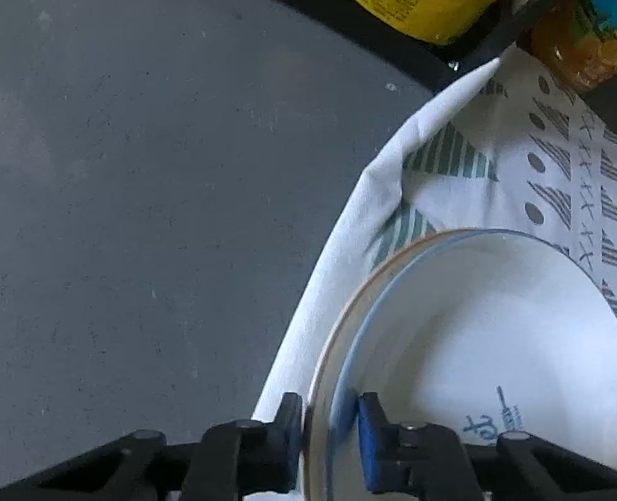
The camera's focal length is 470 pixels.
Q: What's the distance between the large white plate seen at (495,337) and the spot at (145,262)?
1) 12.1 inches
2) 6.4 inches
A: 2
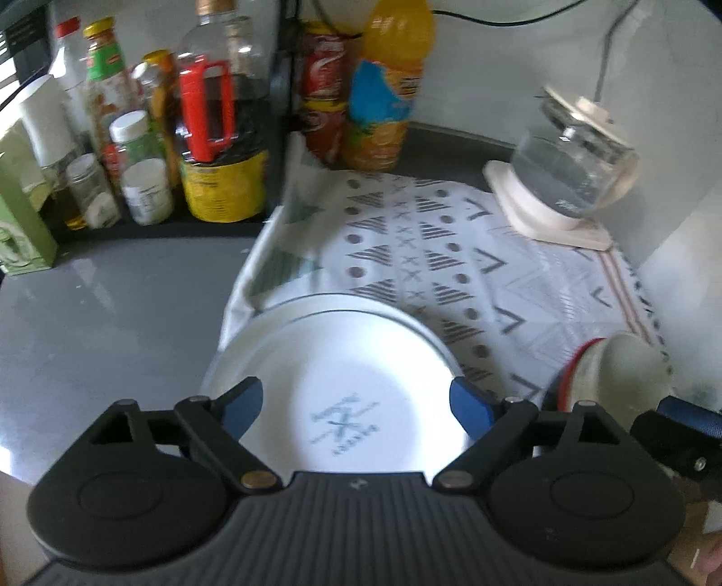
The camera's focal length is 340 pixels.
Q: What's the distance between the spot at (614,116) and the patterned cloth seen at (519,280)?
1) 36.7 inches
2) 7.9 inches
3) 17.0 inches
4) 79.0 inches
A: 3
